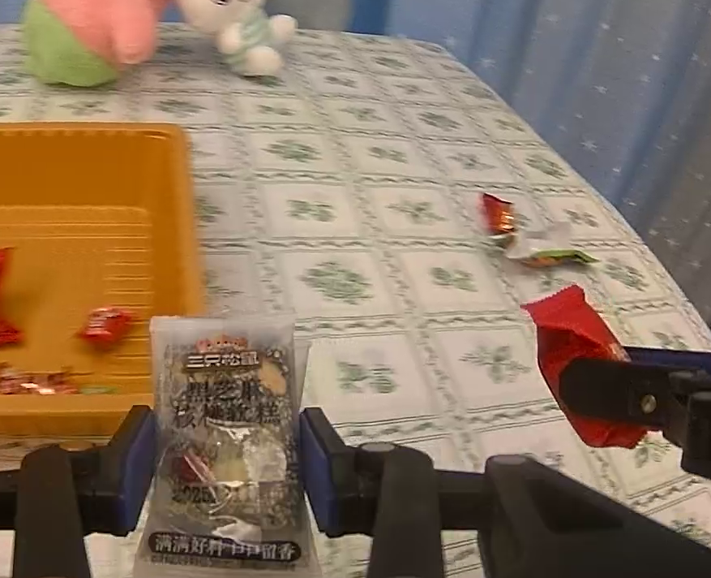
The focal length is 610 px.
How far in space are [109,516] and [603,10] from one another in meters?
1.107

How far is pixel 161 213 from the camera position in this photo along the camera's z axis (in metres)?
0.421

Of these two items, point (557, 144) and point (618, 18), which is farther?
point (557, 144)

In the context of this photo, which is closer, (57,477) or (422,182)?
(57,477)

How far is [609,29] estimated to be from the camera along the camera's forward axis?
94.6 centimetres

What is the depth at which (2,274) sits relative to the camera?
33.6cm

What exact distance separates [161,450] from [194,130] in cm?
48.1

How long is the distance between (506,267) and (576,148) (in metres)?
0.701

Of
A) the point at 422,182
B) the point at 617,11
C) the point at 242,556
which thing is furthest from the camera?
the point at 617,11

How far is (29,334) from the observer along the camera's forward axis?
34.6cm

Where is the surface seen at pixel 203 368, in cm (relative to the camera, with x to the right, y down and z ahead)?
(-3.9, 2.1, 15.2)

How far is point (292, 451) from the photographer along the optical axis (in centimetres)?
14.1

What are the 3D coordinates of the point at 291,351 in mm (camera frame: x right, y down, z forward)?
(-17, 16, 158)

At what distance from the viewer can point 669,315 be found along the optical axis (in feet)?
1.739

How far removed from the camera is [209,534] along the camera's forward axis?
0.421 feet

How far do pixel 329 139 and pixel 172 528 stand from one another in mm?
521

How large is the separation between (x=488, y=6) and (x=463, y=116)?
0.368m

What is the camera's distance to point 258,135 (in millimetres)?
581

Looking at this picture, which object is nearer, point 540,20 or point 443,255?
point 443,255

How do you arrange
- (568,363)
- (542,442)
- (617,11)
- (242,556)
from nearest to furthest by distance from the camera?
(242,556) < (568,363) < (542,442) < (617,11)

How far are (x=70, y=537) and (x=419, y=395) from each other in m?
0.338

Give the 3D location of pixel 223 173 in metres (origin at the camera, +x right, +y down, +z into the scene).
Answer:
(-0.116, -0.103, 0.522)

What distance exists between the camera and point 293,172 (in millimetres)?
545
